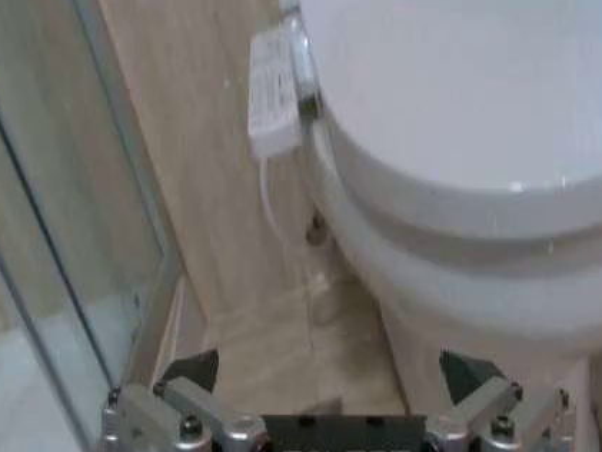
For this image, determine the depth of the spot at pixel <512, 32>.
Answer: It's 50.7cm away.
farther from camera: the spot at pixel <415, 152> or the spot at pixel <116, 136>?
Answer: I think the spot at pixel <116, 136>.
Based on this photo, what's the distance between the spot at pixel <219, 40> and the spot at pixel <116, 136>?
Answer: Roughly 28.6cm in a straight line.
What's the z-distance of the spot at pixel <332, 382> from the camera?
Answer: The depth is 99.6cm.
Depth reading at the spot at pixel <216, 12>?
Answer: It's 96.9cm away.
How far from the camera would you say the spot at pixel <219, 40> is?
Answer: I'd say 98.8cm.
I'd like the distance from the camera to the spot at pixel <461, 265>.
Answer: Approximately 42.3cm.
Say how far the spot at pixel <512, 32> is from the spot at pixel <461, 265>.
Answer: That's roughly 22.5cm.
